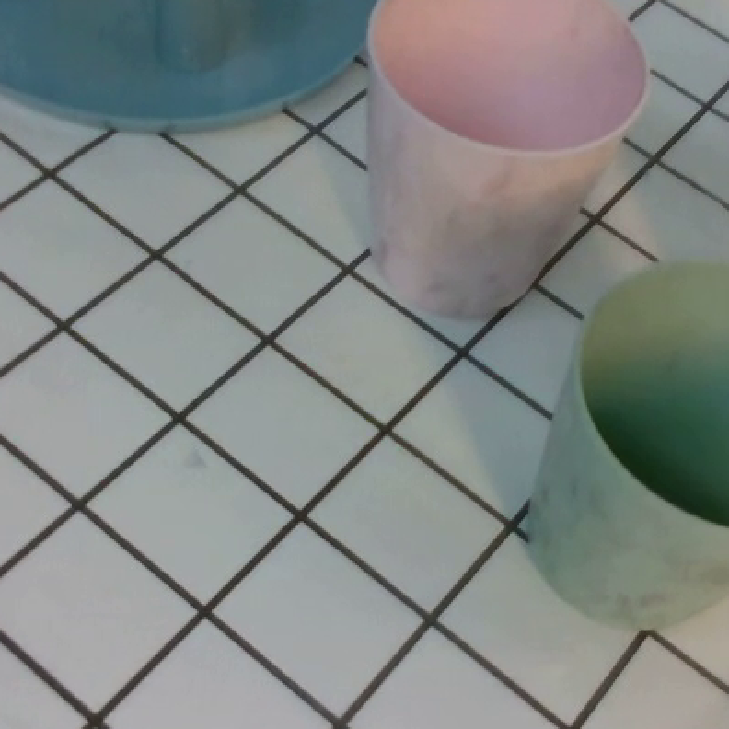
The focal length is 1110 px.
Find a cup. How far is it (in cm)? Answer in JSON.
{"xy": [505, 96], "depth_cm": 35.1}
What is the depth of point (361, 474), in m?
0.330
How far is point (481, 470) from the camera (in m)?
0.336
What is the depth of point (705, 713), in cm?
30.8
